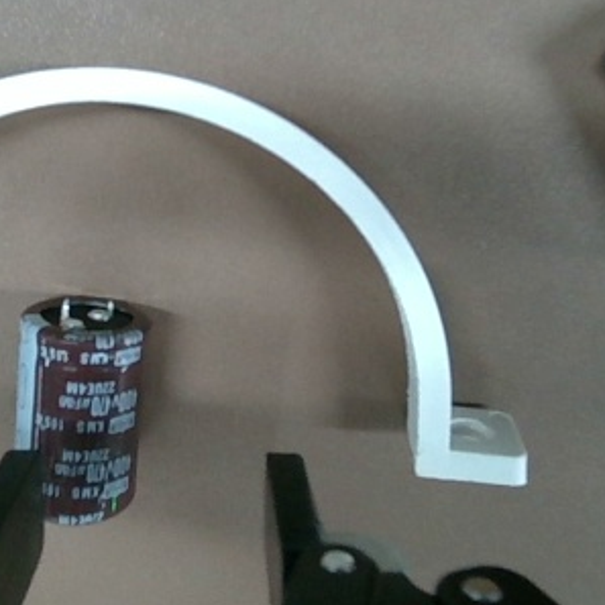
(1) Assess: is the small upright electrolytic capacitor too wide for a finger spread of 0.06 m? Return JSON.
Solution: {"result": false}
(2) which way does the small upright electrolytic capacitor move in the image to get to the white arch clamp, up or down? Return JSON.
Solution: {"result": "up"}
